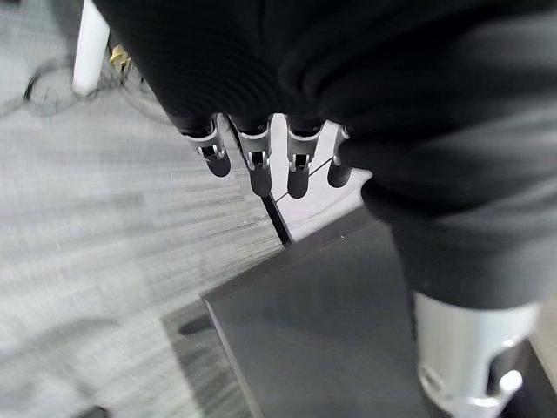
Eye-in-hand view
**Question:** Looking at this photo, is pixel (x=31, y=354) or pixel (x=285, y=89) farther from where the picture was taken?
a) pixel (x=31, y=354)
b) pixel (x=285, y=89)
**Answer:** a

**Question:** How much distance separates the camera from pixel (x=165, y=102)?
a) 0.24 m
b) 0.08 m
c) 0.44 m
d) 0.14 m
**Answer:** b

**Question:** which of pixel (x=41, y=228) and pixel (x=359, y=146) does the camera see from farther away
a) pixel (x=359, y=146)
b) pixel (x=41, y=228)
**Answer:** b

**Question:** Find the distance between pixel (x=467, y=284) and the camera.
a) 0.02 m
b) 0.06 m
c) 0.04 m
d) 0.01 m
**Answer:** b

**Question:** If I'm looking through this camera, how far away is pixel (x=39, y=292)?
a) 0.49 m
b) 0.74 m
**Answer:** a

